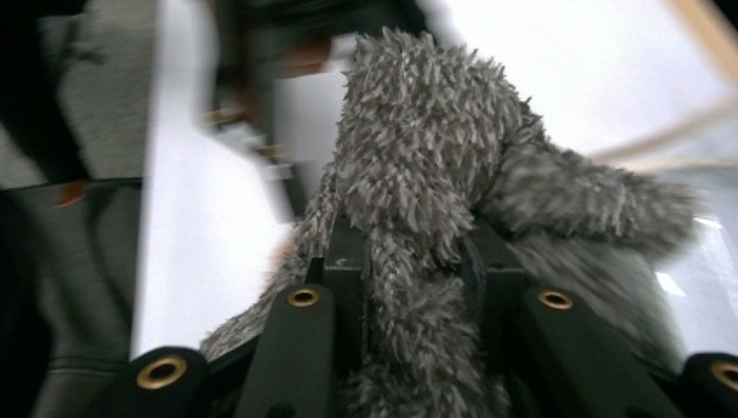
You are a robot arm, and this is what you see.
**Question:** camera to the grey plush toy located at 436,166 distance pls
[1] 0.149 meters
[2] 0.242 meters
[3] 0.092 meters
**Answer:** 3

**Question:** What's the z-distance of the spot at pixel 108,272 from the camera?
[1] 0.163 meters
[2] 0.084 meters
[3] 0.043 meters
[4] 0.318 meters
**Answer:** 4

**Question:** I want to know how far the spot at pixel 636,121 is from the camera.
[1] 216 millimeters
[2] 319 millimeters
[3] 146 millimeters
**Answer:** 2

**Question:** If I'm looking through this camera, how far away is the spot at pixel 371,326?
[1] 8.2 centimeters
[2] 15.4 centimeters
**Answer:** 1

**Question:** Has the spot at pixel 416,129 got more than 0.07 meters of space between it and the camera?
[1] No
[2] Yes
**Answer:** 2

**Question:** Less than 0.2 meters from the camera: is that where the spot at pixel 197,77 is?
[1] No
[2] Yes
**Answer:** 1

